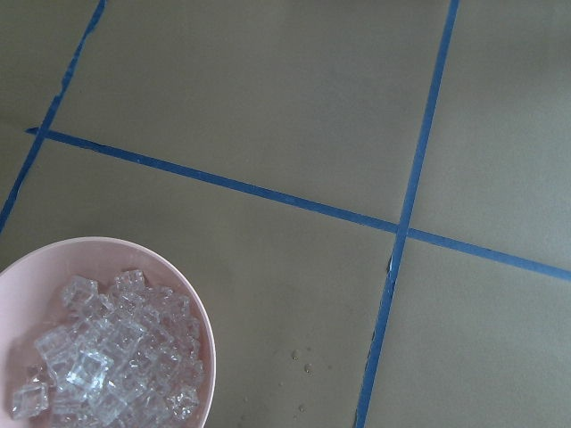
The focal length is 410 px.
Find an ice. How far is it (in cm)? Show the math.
Position in the image: (30, 399)
Opposite edges: (12, 402), (47, 399)
Span in the image = √((47 − 12)² + (402 − 399)²) = 35 px
Real span ≈ 2.9 cm
Distance = focal length × real span / span in the image = 410 × 2.9 / 35 = 34.0 cm
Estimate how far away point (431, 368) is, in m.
0.40
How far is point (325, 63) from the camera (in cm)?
47.0
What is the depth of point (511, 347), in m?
0.40
